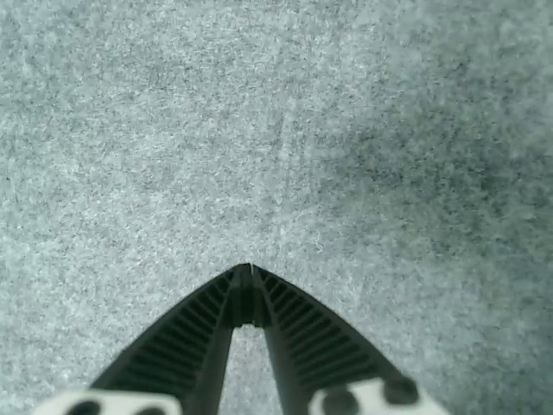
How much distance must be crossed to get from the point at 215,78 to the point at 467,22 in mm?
118

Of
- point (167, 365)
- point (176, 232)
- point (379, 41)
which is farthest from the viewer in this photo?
point (176, 232)

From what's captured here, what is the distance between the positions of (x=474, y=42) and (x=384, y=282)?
0.117 meters

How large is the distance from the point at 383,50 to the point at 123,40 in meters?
0.127

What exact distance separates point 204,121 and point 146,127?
31 mm

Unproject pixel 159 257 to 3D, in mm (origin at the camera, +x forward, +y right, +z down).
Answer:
(205, -61, 26)

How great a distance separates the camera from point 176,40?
0.632 feet

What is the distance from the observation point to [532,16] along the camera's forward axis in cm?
17.1

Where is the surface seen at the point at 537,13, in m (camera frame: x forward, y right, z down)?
(0.171, 0.115, -0.086)

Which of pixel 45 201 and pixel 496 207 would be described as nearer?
pixel 496 207

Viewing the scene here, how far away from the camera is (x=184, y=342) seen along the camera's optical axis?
0.316 ft

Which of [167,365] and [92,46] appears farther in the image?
[92,46]

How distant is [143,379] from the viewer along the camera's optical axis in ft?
0.274

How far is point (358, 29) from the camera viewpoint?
181 millimetres

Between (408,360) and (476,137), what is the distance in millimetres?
112

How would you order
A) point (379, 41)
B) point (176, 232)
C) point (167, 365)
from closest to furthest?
point (167, 365)
point (379, 41)
point (176, 232)

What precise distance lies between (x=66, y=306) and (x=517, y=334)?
0.232 m

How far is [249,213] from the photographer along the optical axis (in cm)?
19.6

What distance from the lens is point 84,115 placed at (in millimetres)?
203

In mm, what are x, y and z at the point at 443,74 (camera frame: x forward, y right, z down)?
(179, 77, -61)

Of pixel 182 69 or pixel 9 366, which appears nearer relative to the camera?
pixel 182 69

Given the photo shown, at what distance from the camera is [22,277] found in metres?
0.216

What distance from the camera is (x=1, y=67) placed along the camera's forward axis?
205 mm
